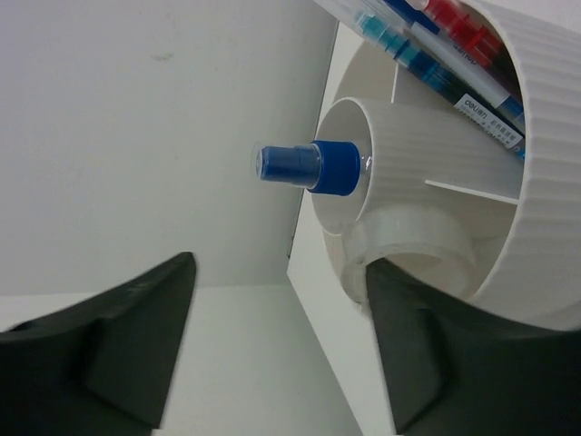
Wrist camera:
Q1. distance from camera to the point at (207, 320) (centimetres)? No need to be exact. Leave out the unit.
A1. 58

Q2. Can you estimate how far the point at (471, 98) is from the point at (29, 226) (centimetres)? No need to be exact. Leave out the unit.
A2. 59

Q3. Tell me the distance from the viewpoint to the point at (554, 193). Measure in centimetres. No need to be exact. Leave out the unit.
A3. 10

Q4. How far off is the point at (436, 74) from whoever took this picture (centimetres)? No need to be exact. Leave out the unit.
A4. 14

